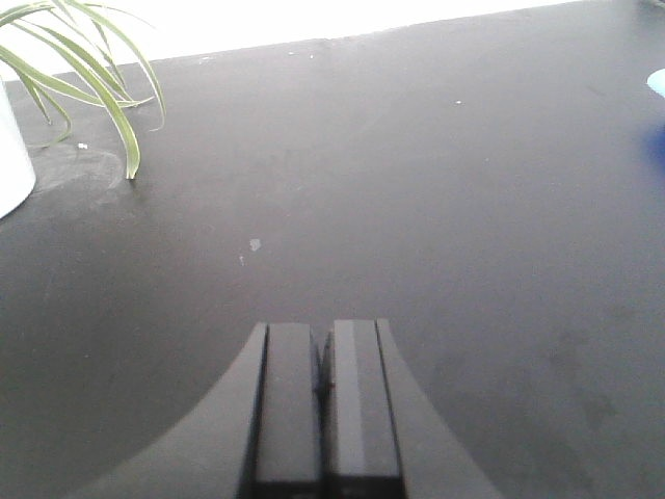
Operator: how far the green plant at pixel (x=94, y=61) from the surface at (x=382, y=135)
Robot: Around 29.1 centimeters
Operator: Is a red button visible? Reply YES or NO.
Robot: NO
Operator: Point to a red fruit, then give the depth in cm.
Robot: No red fruit visible
